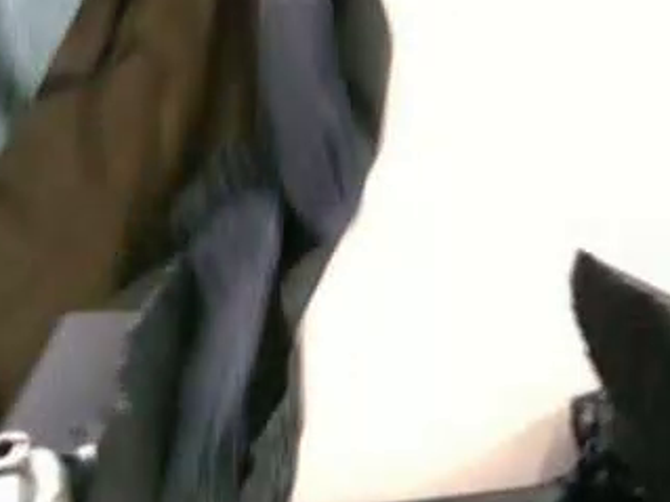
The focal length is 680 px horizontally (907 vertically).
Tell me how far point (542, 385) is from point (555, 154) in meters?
0.107

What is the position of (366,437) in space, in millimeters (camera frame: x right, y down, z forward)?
(16, 76, 368)

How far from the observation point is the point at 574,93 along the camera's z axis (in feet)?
1.395

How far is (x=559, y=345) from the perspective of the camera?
383mm

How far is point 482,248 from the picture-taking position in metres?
0.399

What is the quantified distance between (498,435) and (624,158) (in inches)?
5.90

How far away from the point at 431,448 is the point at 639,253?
0.488ft

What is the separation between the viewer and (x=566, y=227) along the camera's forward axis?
1.321ft

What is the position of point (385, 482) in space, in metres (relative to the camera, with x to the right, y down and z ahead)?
(0.026, 0.092, 0.361)

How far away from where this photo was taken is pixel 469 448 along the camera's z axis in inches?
14.43

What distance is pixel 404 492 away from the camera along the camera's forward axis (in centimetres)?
36.0

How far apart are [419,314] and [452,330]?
0.065ft

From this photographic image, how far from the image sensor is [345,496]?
0.359m

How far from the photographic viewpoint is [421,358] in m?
0.381

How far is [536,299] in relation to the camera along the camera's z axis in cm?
39.1

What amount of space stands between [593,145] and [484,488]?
0.169m

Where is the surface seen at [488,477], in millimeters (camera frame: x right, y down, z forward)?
(81, 91, 362)
